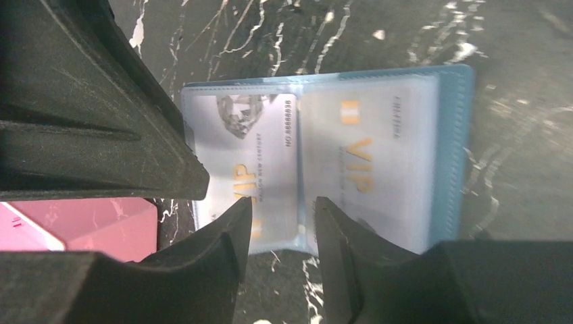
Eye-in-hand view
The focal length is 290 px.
The arm's lateral step to align the jaws with the whitish credit card at x=243, y=125 is 1.6 cm left.
The lateral correction needed for the card holder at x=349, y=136 is to the right.
Measured from the camera, the card holder is 14.0 cm away.
